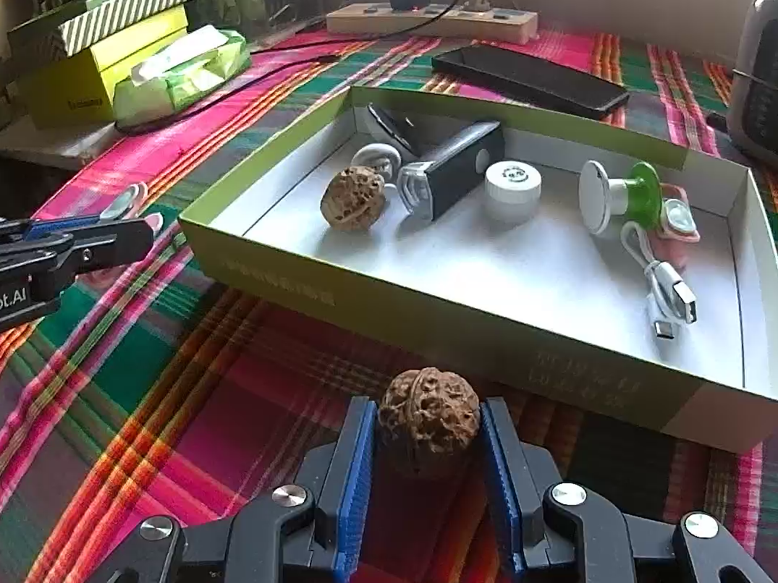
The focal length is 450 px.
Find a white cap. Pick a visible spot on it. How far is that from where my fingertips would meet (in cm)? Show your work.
Where the fingertips would meet: at (425, 421), depth ≈ 12.9 cm
White cap: at (512, 184), depth ≈ 19.7 cm
Ahead = object depth - fingertip depth = 19.7 - 12.9 = 6.8 cm
Right of the fingertips ≈ 4.0 cm
Down from the fingertips ≈ -8.9 cm
Distance = sqrt(ahead^2 + right^2 + down^2) = sqrt(6.8^2 + 4.0^2 + (-8.9)^2) = 11.9 cm
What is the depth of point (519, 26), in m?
0.399
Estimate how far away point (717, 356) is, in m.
0.149
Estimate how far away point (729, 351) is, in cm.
15.0
